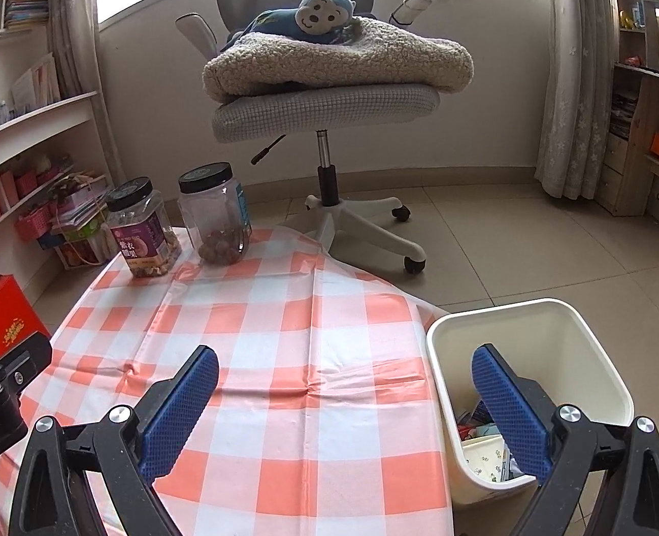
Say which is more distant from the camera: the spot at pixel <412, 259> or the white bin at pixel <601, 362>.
the spot at pixel <412, 259>
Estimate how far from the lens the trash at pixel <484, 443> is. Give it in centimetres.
31.0 cm
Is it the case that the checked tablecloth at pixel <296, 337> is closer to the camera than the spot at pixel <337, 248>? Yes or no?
yes
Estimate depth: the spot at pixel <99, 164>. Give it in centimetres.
113.3 cm
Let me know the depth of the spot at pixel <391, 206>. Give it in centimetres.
104.8 cm
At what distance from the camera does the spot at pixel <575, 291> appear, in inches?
27.3 in
